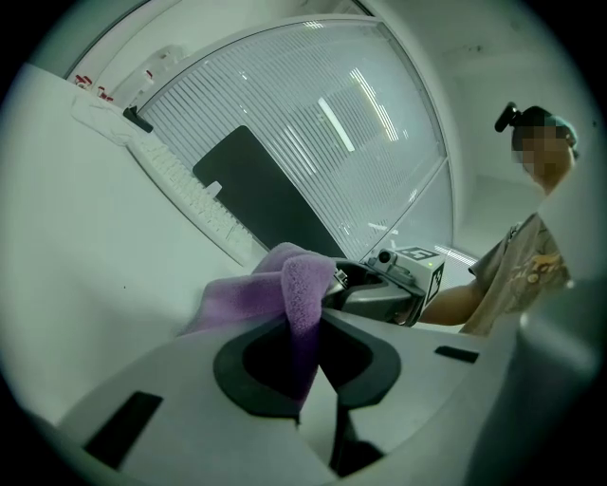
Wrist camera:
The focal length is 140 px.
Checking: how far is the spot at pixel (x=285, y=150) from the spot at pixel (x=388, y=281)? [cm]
55.5 cm
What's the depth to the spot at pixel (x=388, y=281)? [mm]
157 mm
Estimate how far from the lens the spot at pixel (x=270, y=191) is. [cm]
49.5 cm
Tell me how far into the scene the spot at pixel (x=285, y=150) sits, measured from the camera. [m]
0.499 m
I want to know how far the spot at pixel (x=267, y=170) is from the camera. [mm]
465 mm
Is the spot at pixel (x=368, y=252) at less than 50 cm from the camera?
No
